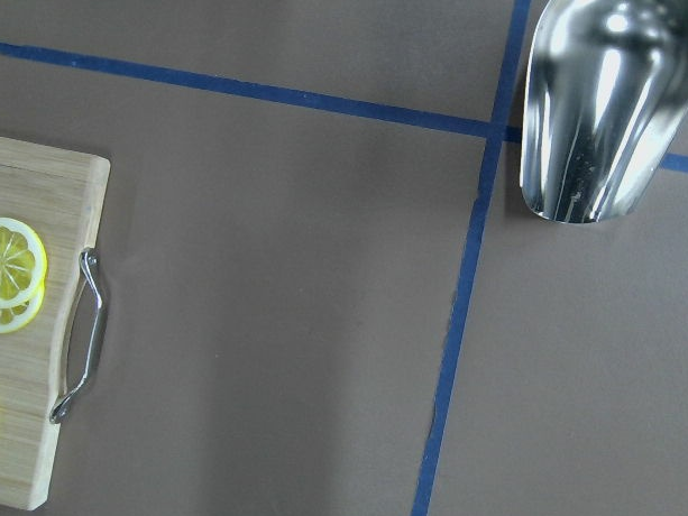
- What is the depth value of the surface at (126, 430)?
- 0.354 m
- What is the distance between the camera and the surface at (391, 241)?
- 0.341 m
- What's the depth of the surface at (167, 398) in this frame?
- 0.352 m
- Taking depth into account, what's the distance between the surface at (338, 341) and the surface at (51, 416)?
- 0.197 m
